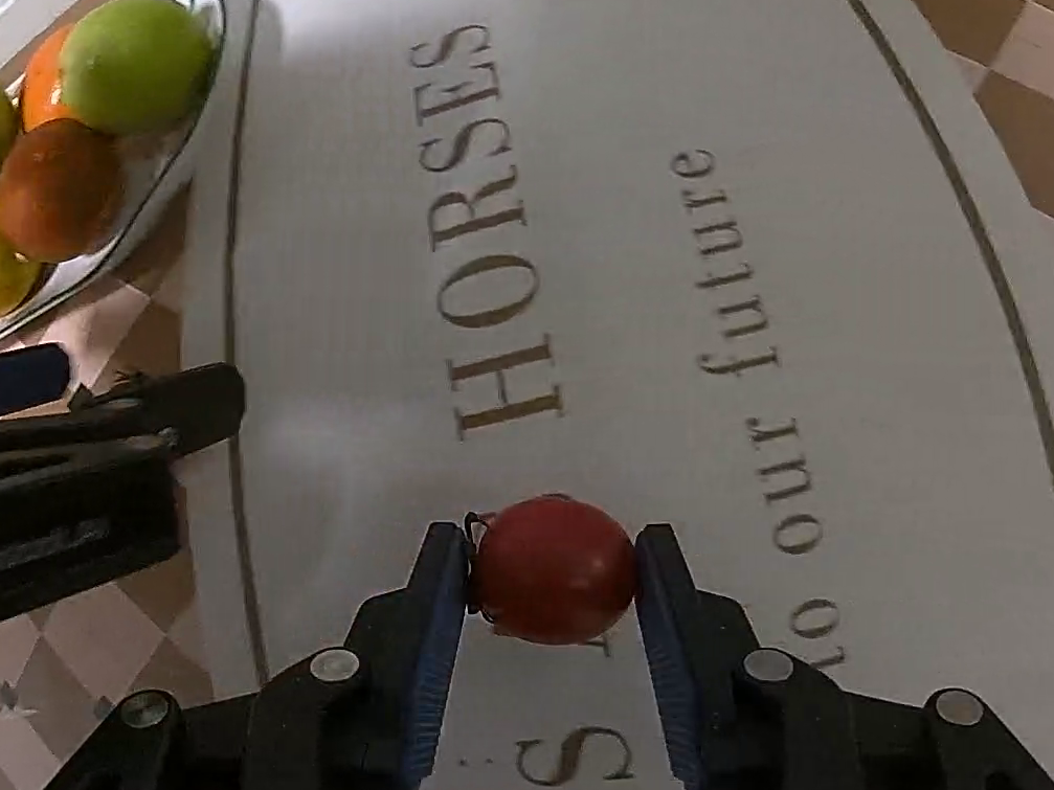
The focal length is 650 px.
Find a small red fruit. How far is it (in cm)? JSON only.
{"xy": [555, 565], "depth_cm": 10.7}
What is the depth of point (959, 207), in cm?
14.9
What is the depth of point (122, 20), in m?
0.160
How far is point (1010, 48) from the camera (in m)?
0.155
